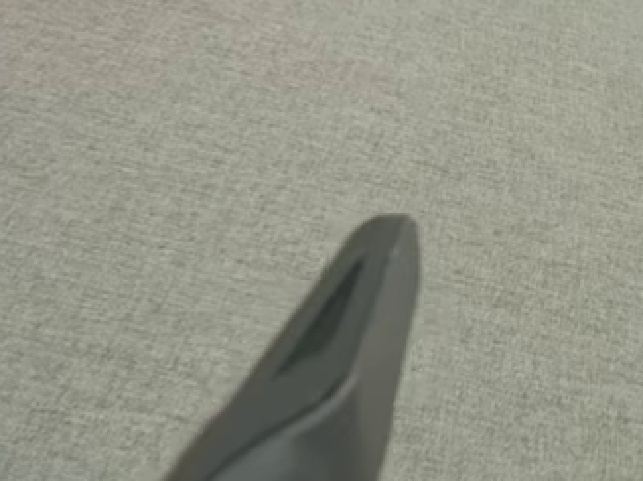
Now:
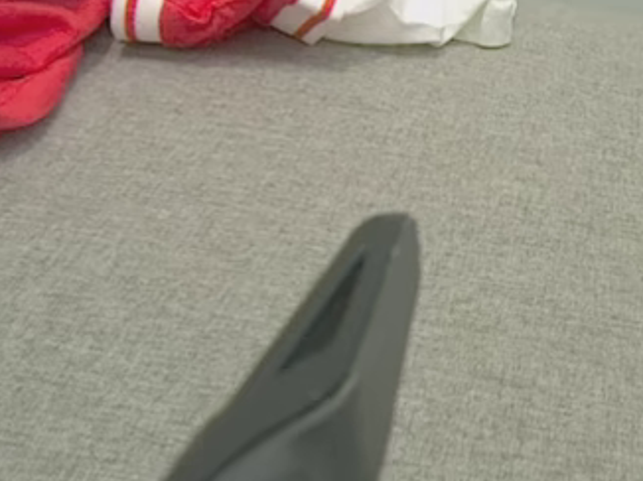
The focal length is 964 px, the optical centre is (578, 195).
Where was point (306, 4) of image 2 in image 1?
out of view
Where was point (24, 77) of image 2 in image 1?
out of view
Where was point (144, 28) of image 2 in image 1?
out of view
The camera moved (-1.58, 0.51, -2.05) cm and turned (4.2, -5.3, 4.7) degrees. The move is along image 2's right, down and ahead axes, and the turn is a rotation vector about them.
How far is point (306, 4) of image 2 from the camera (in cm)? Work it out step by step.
In image 1: out of view, so can't triangulate
Estimated depth ≈ 33.9 cm
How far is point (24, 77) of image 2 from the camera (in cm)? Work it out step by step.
In image 1: out of view, so can't triangulate
Estimated depth ≈ 30.5 cm
